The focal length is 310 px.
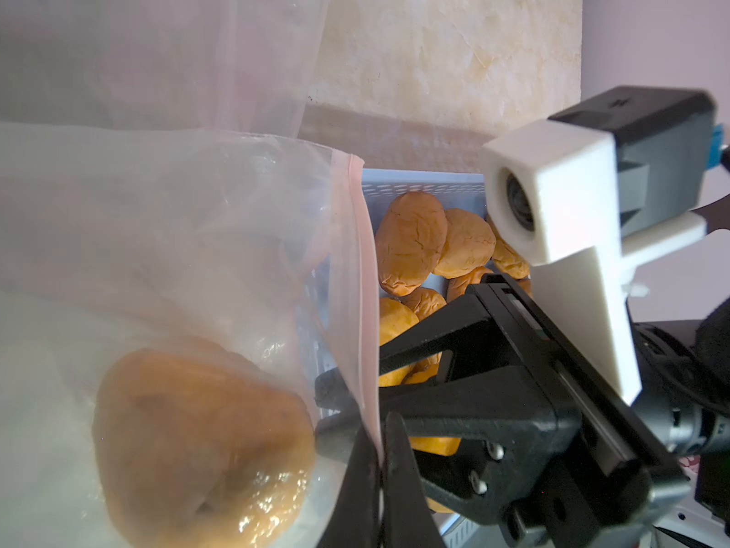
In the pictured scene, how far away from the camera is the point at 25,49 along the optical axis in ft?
0.471

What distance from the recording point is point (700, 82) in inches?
18.75

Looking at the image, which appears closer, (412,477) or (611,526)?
(412,477)

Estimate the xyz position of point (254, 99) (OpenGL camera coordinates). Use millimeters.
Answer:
(-74, 110, -206)

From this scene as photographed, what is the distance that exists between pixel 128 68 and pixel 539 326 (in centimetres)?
23.9

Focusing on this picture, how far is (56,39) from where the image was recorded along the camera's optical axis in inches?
5.87

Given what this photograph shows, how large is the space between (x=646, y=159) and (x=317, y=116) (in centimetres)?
21.4

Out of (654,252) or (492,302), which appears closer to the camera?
(654,252)

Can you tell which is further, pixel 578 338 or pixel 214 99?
pixel 214 99

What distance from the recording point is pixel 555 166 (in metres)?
0.072

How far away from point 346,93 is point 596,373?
0.244 metres

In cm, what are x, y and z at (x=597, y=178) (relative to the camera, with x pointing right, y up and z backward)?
(5.6, 2.2, -7.1)

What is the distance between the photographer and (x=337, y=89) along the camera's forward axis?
0.797 feet

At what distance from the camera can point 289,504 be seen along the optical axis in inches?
4.84

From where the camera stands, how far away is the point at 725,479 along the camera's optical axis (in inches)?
5.61

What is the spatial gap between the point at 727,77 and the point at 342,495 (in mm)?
777

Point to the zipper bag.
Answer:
(219,213)

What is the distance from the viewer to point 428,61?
30.2 centimetres
